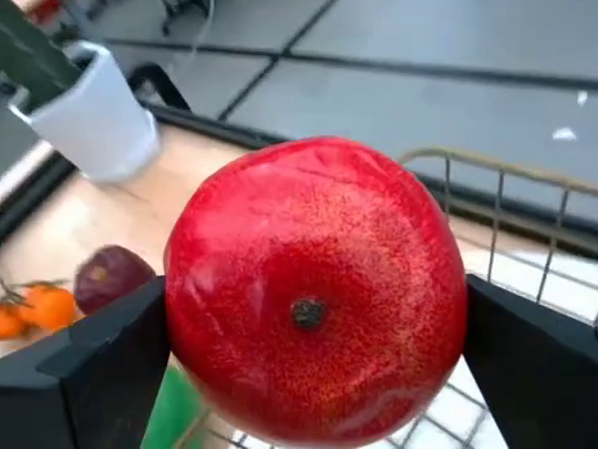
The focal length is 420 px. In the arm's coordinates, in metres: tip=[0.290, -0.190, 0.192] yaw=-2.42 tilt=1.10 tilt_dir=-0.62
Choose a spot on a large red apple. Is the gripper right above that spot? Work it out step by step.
Large red apple: pixel (315, 283)
Spot straight below the gripper: (310, 290)
Offset right in the image: about 0.009 m
Offset up in the image: about -0.013 m
Image right, in the arm's axes = (cos(yaw), sin(yaw)) = (cos(-2.42), sin(-2.42)) = (-0.751, -0.661)
Image up, in the arm's axes = (-sin(yaw), cos(yaw)) = (0.661, -0.751)
Move = offset right * image right + offset up * image up = 0.009 * (-0.751, -0.661) + (-0.013) * (0.661, -0.751) = (-0.015, 0.004) m
New position = tip + move = (0.290, -0.190) + (-0.015, 0.004) = (0.275, -0.186) m
Distance to move = sqrt((-0.015)^2 + 0.004^2) = 0.016 m
Lined up (within 0.02 m)? 0.016 < 0.02, so yes
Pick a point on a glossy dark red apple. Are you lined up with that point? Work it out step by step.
Glossy dark red apple: pixel (116, 270)
Spot straight below the gripper: (310, 290)
Offset right in the image: about -0.213 m
Offset up in the image: about 0.135 m
Image right, in the arm's axes = (cos(yaw), sin(yaw)) = (cos(-2.42), sin(-2.42)) = (-0.751, -0.661)
Image up, in the arm's axes = (-sin(yaw), cos(yaw)) = (0.661, -0.751)
Move = offset right * image right + offset up * image up = -0.213 * (-0.751, -0.661) + 0.135 * (0.661, -0.751) = (0.249, 0.039) m
New position = tip + move = (0.290, -0.190) + (0.249, 0.039) = (0.539, -0.151) m
Distance to move = sqrt(0.249^2 + 0.039^2) = 0.252 m
Lined up (within 0.02 m)? 0.252 >= 0.02, so no
